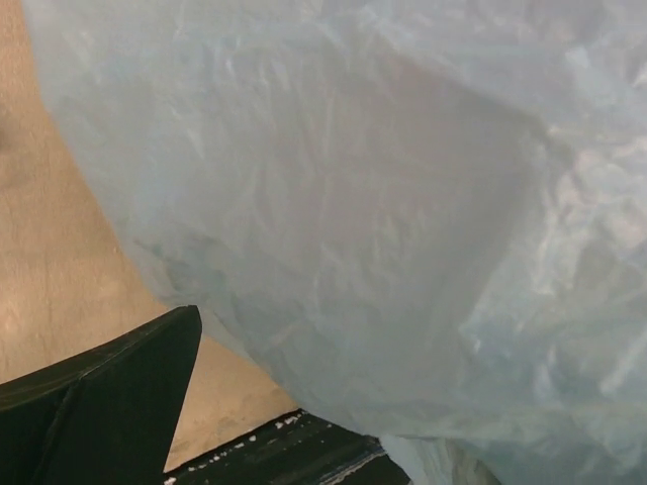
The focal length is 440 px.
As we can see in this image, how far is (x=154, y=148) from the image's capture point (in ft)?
0.63

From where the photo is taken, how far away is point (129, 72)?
7.29 inches

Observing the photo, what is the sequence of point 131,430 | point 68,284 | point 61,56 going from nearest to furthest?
point 131,430, point 61,56, point 68,284

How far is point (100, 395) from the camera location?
92 mm

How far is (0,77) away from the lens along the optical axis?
176 millimetres

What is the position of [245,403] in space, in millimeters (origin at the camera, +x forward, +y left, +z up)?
(264, 47, -97)

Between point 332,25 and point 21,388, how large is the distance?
17.3 centimetres

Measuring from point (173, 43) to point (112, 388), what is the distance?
0.483 feet

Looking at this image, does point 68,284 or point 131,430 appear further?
point 68,284

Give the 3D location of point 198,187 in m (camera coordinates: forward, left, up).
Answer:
(0.192, 0.054, 0.024)

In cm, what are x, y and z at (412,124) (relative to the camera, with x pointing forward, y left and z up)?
(19.3, -4.1, 5.3)

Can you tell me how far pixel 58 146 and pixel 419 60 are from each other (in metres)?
0.16

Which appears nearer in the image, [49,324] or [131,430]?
[131,430]

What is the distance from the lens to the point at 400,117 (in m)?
0.19

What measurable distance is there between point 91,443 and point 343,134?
0.15 metres

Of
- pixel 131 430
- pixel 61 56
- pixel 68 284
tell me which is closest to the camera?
pixel 131 430

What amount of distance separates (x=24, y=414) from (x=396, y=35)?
18.7 cm

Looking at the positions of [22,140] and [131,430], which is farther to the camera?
[22,140]

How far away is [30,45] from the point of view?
177 mm

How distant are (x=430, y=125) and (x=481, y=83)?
3.0 centimetres

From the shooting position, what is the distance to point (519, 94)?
0.19m

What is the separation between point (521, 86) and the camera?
18.9 centimetres

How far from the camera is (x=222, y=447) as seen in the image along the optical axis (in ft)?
0.87
